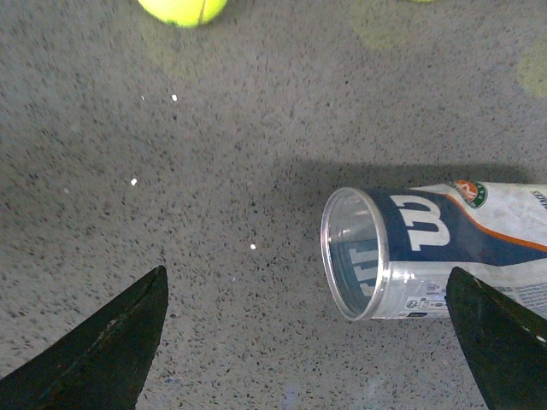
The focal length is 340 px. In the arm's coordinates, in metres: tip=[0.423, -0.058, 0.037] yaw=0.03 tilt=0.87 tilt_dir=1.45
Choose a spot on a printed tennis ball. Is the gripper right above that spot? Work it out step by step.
Printed tennis ball: pixel (183, 13)
Going straight down, the gripper lands at: (248, 305)
Offset right in the picture ~ -0.054 m
Offset up in the picture ~ 0.167 m
Picture right, in the arm's axes = (cos(yaw), sin(yaw)) = (cos(0.03), sin(0.03)) = (1.000, 0.030)
Picture up, in the arm's axes = (-sin(yaw), cos(yaw)) = (-0.030, 1.000)
Move = offset right * picture right + offset up * picture up = -0.054 * (1.000, 0.030) + 0.167 * (-0.030, 1.000) = (-0.059, 0.165) m
Target = tip + move = (0.423, -0.058) + (-0.059, 0.165) = (0.364, 0.107) m
Length of the move = sqrt((-0.059)**2 + 0.165**2) = 0.175 m
Lined up (within 0.02 m)? 0.175 >= 0.02, so no
